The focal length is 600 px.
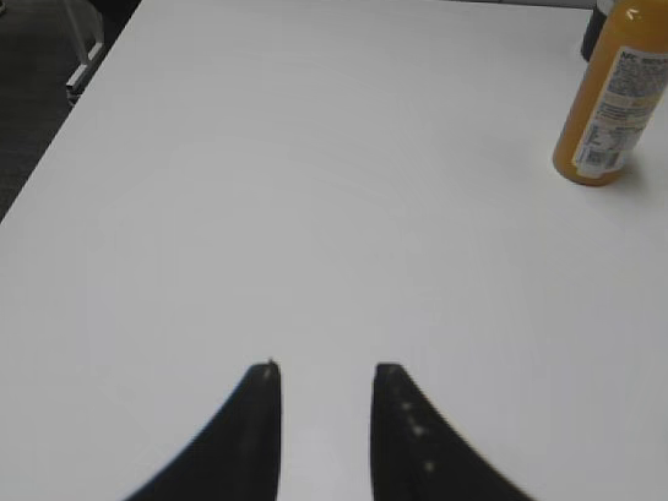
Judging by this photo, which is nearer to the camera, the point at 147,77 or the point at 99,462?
the point at 99,462

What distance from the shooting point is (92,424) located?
14.43 inches

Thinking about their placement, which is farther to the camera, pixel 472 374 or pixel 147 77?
pixel 147 77

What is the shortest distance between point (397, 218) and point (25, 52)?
1.855 meters

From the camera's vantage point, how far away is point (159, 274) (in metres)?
0.440

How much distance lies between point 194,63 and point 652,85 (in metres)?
0.419

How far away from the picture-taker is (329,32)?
0.648 m

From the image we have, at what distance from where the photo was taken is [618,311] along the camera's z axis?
0.414 meters

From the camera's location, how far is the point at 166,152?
1.731 feet

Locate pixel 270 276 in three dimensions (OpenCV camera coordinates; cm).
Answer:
(-4.7, 1.9, 43.8)

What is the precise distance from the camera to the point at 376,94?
0.575 metres

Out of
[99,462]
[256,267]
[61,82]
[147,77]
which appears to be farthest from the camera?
[61,82]

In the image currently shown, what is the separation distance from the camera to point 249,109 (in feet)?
1.854

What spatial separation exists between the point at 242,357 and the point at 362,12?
0.442 meters

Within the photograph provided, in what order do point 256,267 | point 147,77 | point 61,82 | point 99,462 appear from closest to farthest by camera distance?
point 99,462 < point 256,267 < point 147,77 < point 61,82

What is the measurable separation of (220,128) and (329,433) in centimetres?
30.7

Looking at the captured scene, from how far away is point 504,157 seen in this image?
515 mm

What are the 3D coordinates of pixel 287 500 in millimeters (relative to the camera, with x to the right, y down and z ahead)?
(-26, 139, 337)

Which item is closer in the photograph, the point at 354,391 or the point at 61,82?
the point at 354,391

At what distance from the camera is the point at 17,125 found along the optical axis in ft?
5.433

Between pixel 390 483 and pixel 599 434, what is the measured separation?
0.308 metres

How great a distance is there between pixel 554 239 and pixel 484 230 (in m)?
0.050

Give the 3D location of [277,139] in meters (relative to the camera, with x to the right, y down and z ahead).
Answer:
(-0.051, -0.100, 0.537)
